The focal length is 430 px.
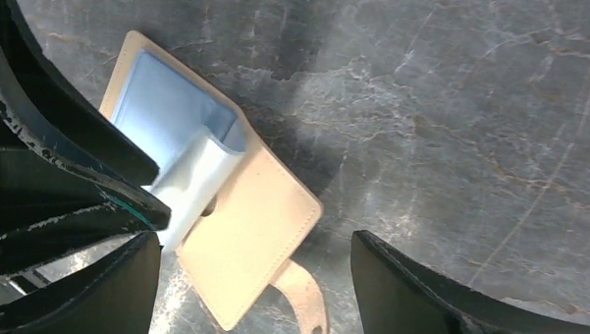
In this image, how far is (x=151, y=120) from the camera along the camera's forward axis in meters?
0.247

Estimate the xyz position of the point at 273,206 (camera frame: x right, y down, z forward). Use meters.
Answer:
(-0.011, 0.020, 0.212)

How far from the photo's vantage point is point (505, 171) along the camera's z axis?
0.202m

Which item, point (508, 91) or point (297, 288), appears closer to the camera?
point (508, 91)

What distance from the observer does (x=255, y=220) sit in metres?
0.219

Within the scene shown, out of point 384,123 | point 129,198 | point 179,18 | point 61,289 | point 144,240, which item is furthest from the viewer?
point 179,18

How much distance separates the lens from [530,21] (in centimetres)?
18.4

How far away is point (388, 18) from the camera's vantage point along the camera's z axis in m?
0.201

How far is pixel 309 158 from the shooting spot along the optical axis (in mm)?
232

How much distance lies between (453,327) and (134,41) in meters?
0.237

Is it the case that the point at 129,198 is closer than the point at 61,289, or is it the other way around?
the point at 61,289

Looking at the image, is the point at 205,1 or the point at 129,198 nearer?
the point at 129,198

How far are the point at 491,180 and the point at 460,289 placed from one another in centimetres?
12.6

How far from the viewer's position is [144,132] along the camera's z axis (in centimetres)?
25.1

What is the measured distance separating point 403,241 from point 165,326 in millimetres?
194

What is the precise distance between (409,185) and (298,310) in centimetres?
10.0

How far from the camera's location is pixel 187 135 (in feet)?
0.795

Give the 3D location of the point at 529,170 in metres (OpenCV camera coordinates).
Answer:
(0.104, 0.002, 0.198)

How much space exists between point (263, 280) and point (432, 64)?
13.5 centimetres

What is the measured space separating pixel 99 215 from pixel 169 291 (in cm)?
14.3

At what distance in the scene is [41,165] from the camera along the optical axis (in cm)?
14.4

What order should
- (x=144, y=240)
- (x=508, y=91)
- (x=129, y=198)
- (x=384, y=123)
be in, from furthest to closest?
(x=384, y=123) > (x=508, y=91) > (x=129, y=198) > (x=144, y=240)

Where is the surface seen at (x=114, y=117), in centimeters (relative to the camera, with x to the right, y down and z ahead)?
(-11.3, -3.1, 25.9)
